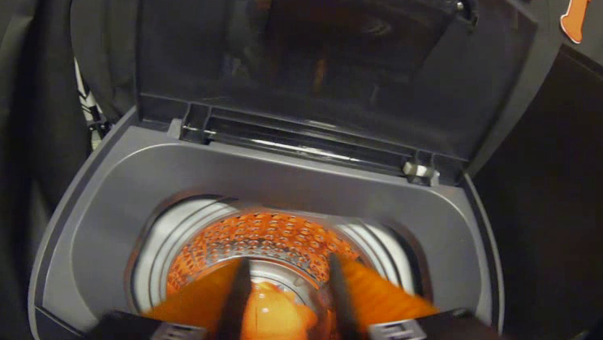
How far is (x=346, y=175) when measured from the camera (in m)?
0.240

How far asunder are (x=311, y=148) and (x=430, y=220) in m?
0.158

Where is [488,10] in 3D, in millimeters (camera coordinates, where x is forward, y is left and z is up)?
(150, -175, 161)

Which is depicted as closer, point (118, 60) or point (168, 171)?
point (168, 171)

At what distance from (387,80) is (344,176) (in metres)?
0.106

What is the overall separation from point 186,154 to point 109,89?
1.716ft

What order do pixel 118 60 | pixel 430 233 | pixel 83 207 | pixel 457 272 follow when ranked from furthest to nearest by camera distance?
pixel 118 60
pixel 430 233
pixel 457 272
pixel 83 207

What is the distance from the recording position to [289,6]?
16.6 cm

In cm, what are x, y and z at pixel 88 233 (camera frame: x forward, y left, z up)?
(15.3, 16.4, -6.1)

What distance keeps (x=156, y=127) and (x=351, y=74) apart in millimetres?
194

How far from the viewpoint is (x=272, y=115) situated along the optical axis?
0.790ft

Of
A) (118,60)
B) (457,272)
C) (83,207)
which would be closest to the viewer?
(83,207)

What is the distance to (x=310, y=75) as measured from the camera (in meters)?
0.213

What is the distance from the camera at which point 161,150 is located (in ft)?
0.707

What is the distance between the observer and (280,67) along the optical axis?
0.208m

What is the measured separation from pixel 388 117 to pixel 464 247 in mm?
170

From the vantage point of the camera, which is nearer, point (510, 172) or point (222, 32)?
point (222, 32)

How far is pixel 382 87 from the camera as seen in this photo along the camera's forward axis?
0.712 feet

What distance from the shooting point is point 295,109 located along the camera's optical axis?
0.781ft

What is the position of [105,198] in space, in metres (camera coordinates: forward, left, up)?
(0.177, 0.163, -0.031)

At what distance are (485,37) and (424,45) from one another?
7.0 centimetres

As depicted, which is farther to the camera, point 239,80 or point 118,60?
point 118,60

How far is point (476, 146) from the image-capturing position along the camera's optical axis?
0.249m
